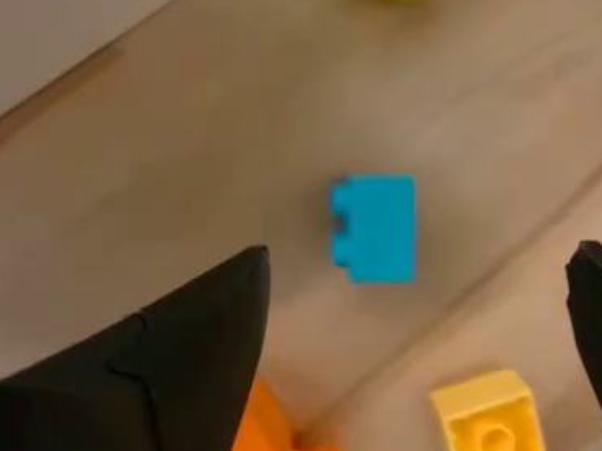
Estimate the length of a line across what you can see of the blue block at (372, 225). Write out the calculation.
Physical size ≈ 3.2 cm
Edge pixels: (371, 174), (375, 282)
Apparent size = √((375 - 371)² + (282 - 174)²) = 108 px
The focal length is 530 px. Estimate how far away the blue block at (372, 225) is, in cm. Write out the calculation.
Distance = focal length × physical size / apparent size = 530 × 3.2 / 108 = 15.7 cm
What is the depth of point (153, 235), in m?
0.18
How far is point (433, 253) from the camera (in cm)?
19.4
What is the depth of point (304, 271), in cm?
18.8
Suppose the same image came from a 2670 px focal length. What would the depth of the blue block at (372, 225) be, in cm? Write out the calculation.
Distance = focal length × physical size / apparent size = 2670 × 3.2 / 108 = 79.1 cm
